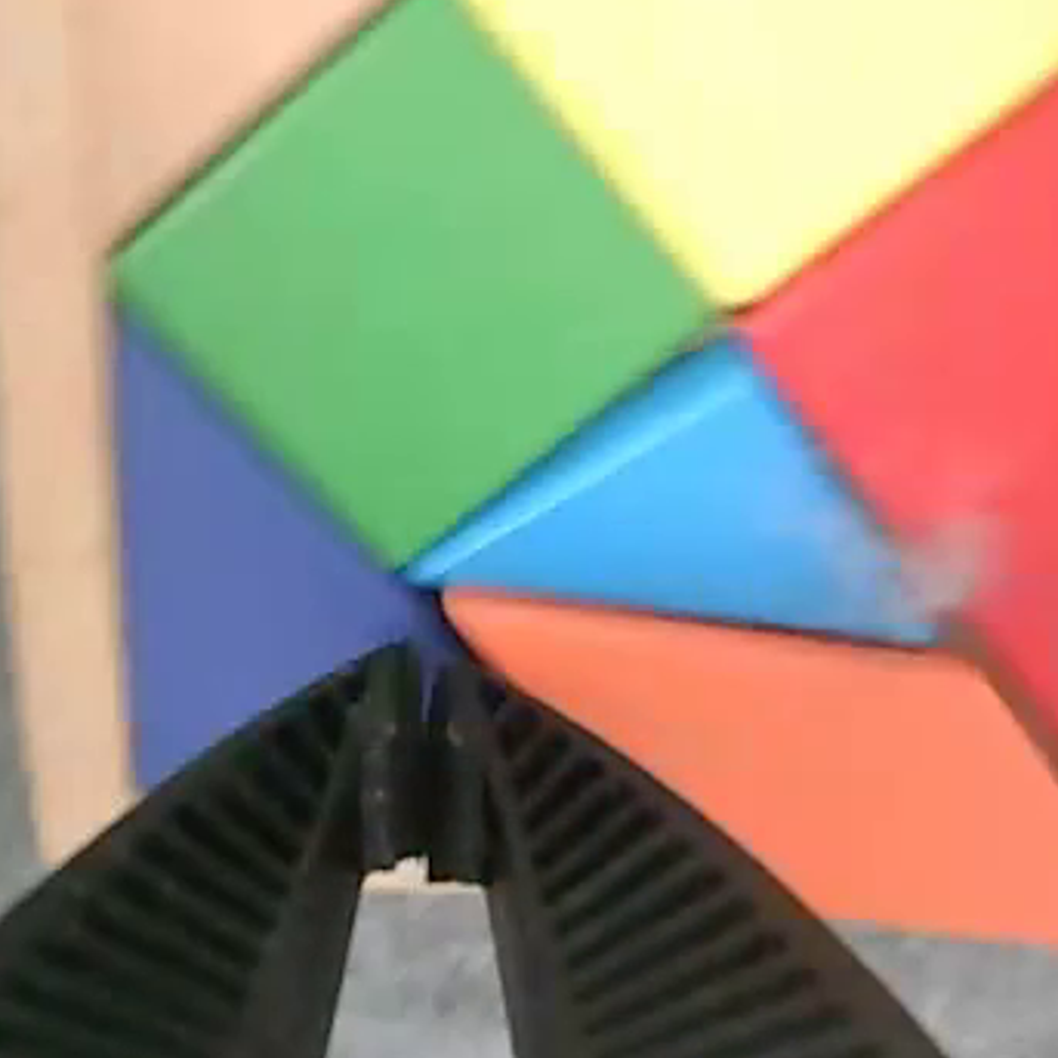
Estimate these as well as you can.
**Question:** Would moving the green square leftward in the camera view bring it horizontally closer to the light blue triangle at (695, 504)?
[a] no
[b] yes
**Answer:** a

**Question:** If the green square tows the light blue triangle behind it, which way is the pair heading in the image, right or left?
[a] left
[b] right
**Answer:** a

